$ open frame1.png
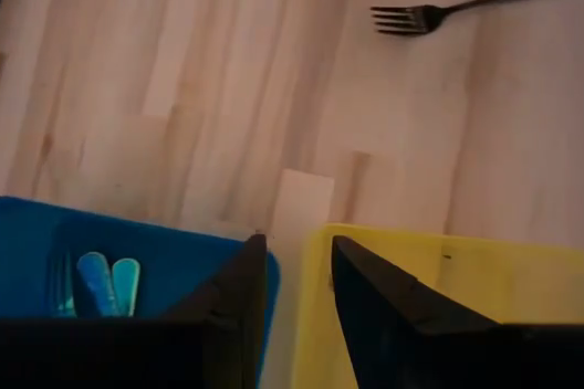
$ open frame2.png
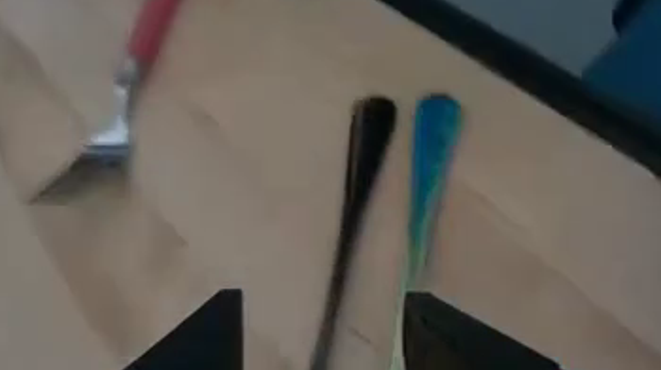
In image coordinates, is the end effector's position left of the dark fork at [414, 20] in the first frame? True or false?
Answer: True
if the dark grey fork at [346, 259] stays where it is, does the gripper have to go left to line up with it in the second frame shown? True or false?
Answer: False
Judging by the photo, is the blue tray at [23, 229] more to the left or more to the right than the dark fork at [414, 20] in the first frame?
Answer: Left
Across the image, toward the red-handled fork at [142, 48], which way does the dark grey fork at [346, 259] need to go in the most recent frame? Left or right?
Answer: Left
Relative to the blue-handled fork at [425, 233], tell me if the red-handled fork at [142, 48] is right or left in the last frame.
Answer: Left
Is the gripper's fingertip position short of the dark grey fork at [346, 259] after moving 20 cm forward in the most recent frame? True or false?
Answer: False
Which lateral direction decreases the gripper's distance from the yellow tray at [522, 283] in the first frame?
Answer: Right
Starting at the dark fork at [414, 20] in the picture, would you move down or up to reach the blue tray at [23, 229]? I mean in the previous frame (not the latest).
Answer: Down
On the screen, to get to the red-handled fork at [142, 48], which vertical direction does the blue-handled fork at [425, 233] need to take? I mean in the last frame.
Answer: Up
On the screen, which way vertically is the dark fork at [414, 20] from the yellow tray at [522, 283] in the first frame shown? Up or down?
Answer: Up
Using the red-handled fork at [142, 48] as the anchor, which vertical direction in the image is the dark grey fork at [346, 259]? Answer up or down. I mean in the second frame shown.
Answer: Down
